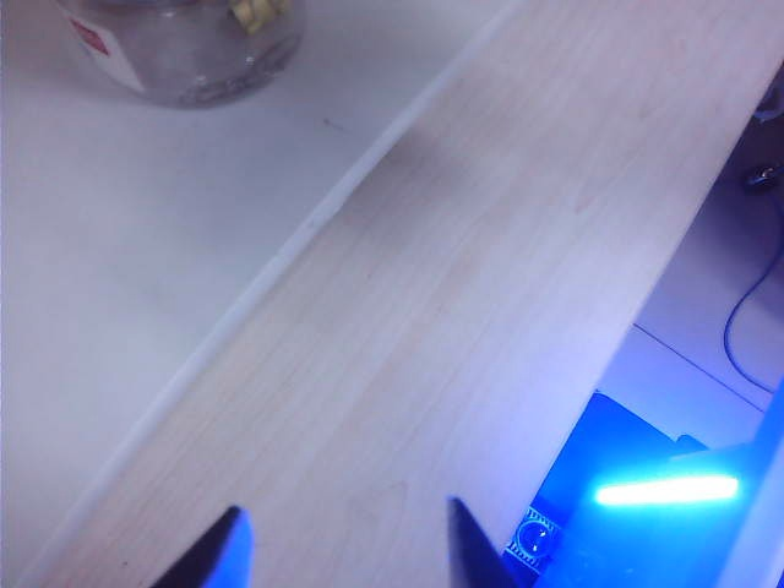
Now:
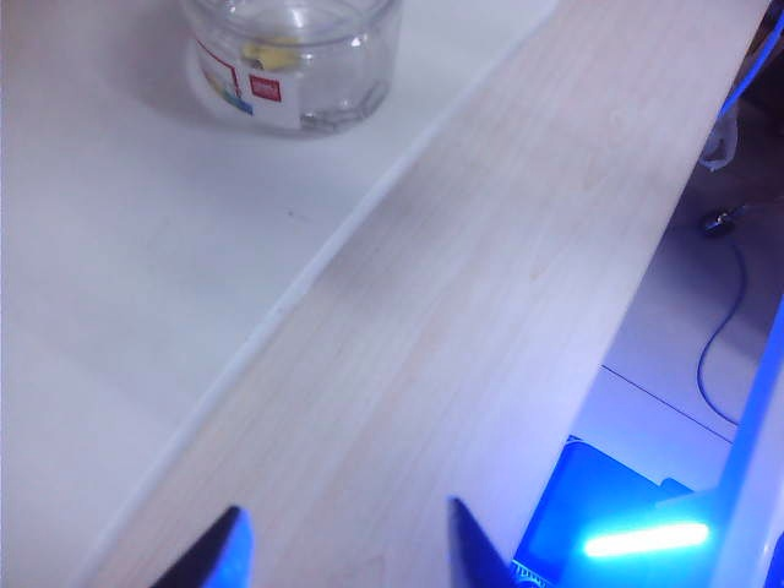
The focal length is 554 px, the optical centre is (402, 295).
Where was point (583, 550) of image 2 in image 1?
[594, 497]
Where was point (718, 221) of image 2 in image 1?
[762, 176]
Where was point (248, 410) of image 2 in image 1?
[273, 331]
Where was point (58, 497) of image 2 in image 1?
[80, 402]
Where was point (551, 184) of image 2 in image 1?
[603, 111]
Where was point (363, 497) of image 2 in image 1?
[387, 425]
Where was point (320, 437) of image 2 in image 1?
[345, 363]
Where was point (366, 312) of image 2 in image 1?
[398, 239]
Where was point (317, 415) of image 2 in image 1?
[344, 341]
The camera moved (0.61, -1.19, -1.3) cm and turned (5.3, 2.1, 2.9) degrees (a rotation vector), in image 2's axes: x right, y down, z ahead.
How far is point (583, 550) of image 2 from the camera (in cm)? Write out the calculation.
Match in image 1: (594, 497)
Lens distortion: small
Without the rotation = (594, 497) rotated by (-5.3, -2.1, -2.9) degrees = (590, 544)
Parallax in x = 590 − 583 = 7 px, too small to triangulate
Depth by eye ≈ 81.5 cm
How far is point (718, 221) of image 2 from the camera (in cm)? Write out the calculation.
Match in image 1: (762, 176)
Lens distortion: small
Without the rotation = (762, 176) rotated by (-5.3, -2.1, -2.9) degrees = (723, 214)
Parallax in y = 214 − 221 = -7 px, too small to triangulate
Depth by eye ≈ 128.9 cm
